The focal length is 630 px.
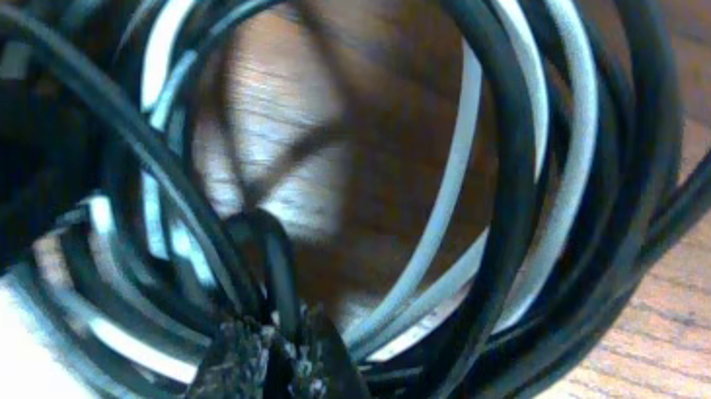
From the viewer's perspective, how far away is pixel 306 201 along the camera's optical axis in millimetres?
133

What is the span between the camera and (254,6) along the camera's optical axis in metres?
0.115

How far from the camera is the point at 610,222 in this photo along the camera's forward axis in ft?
0.358

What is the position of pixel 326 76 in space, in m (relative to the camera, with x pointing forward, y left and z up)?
(0.128, 0.006, 0.025)

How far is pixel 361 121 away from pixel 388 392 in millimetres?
51

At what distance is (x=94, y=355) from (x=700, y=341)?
119 mm

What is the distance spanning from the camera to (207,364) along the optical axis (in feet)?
0.275

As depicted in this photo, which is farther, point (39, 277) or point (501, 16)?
point (39, 277)

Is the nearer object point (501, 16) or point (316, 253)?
point (501, 16)

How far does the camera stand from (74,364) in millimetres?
127

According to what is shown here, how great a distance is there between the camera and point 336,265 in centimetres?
13.5

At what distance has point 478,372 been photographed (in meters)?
0.115

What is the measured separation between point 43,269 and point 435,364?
8.1cm

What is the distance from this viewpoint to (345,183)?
13.2 centimetres

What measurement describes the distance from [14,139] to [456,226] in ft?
0.279

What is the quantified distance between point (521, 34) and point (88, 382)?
0.110 metres

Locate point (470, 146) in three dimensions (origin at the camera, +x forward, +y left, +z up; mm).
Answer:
(125, -21, 10)

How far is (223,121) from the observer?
130mm

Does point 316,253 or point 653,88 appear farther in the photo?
point 316,253

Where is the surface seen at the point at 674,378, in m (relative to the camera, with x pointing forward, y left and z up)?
(0.135, -0.061, -0.034)

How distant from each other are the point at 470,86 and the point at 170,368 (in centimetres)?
8.0
